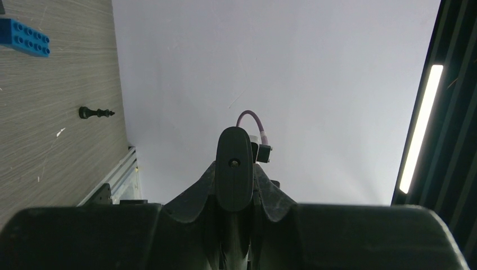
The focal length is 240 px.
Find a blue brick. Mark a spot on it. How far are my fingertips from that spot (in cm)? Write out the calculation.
Where the fingertips would meet: pixel (233, 165), depth ≈ 14.9 cm
Blue brick: pixel (20, 37), depth ≈ 31.5 cm
Forward = object depth - fingertip depth = 31.5 - 14.9 = 16.6 cm
Right of the fingertips ≈ -28.2 cm
Down from the fingertips ≈ -14.6 cm
Distance = sqrt(forward^2 + right^2 + down^2) = sqrt(16.6^2 + (-28.2)^2 + (-14.6)^2) = 35.8 cm
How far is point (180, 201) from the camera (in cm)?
8.3
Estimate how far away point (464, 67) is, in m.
1.819
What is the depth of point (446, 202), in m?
1.936
